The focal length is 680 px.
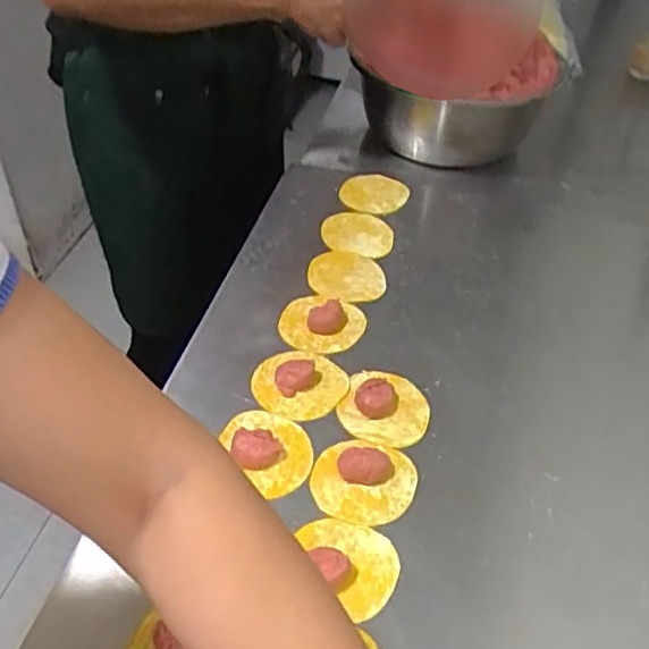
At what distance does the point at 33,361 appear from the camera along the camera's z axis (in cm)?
24.7

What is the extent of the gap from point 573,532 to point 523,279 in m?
0.30

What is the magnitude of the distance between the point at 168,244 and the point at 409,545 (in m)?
0.65

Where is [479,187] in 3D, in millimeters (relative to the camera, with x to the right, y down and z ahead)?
(205, -181, 900)

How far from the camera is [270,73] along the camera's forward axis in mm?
979

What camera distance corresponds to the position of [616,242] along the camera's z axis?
832 millimetres

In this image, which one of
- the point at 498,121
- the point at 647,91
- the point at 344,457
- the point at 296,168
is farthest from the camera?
the point at 647,91

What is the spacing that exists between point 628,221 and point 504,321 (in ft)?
0.91

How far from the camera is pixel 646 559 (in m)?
0.55

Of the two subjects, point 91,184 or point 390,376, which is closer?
point 390,376

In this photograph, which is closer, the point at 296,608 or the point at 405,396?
the point at 296,608

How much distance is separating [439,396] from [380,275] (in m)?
0.17

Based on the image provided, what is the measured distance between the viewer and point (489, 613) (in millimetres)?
525

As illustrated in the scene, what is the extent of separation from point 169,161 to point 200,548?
0.80 m

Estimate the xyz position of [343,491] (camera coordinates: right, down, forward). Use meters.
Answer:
(0.015, 0.137, 0.557)

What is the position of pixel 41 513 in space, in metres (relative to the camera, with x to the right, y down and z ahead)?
(-0.234, 0.156, 0.562)

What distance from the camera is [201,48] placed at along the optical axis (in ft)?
2.99

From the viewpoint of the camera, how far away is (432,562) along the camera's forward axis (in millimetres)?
550

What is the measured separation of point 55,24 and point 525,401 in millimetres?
804

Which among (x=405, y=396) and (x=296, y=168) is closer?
(x=405, y=396)

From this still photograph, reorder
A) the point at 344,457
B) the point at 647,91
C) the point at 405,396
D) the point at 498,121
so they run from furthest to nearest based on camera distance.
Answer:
the point at 647,91
the point at 498,121
the point at 405,396
the point at 344,457

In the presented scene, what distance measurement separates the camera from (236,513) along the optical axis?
0.923ft

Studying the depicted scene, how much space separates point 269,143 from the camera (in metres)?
0.98
